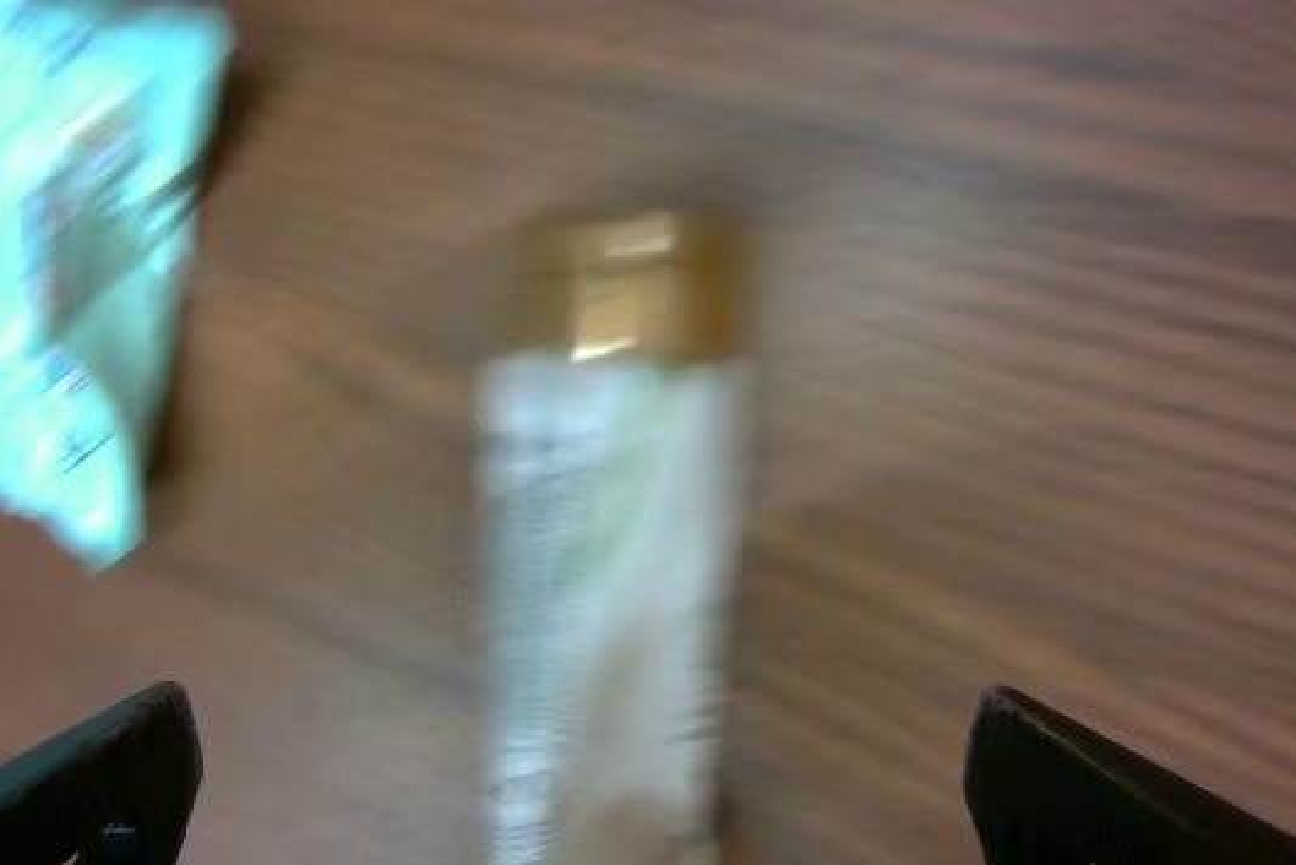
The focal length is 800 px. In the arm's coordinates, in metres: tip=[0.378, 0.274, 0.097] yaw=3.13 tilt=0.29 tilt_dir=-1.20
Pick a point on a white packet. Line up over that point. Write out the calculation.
White packet: pixel (42, 96)
Going straight down, the gripper lands at: (627, 515)
Error right in the picture: about -0.130 m
Error up in the picture: about 0.096 m
Picture right, in the arm's axes = (cos(yaw), sin(yaw)) = (cos(3.13), sin(3.13)) = (-1.000, 0.012)
Picture up, in the arm's axes = (-sin(yaw), cos(yaw)) = (-0.012, -1.000)
Move = error right * picture right + error up * picture up = -0.130 * (-1.000, 0.012) + 0.096 * (-0.012, -1.000) = (0.129, -0.098) m
New position = tip + move = (0.378, 0.274) + (0.129, -0.098) = (0.507, 0.176) m
Distance to move = sqrt(0.129^2 + (-0.098)^2) = 0.162 m
Already lined up (within 0.02 m)? 0.162 >= 0.02, so no
